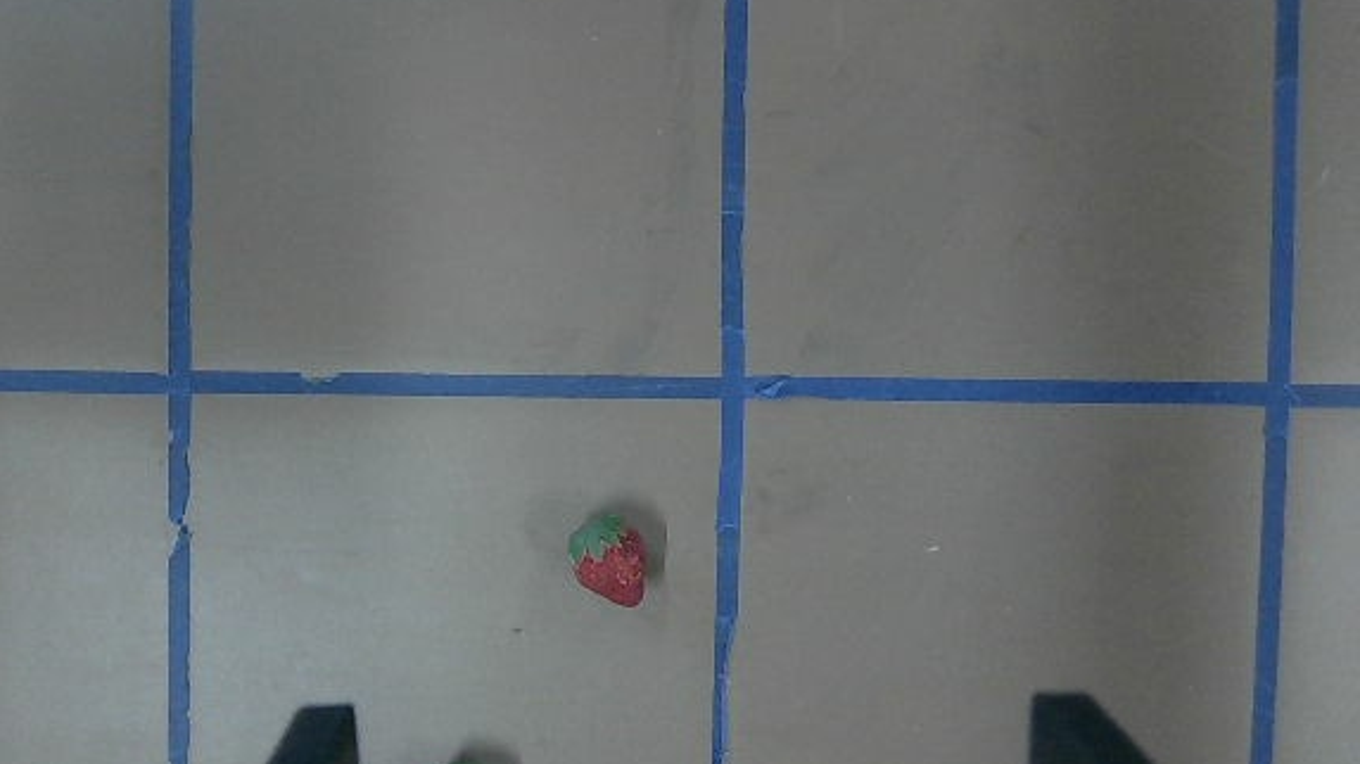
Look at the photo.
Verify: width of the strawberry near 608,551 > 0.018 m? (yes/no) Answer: Yes
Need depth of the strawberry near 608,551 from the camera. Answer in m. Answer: 0.454 m
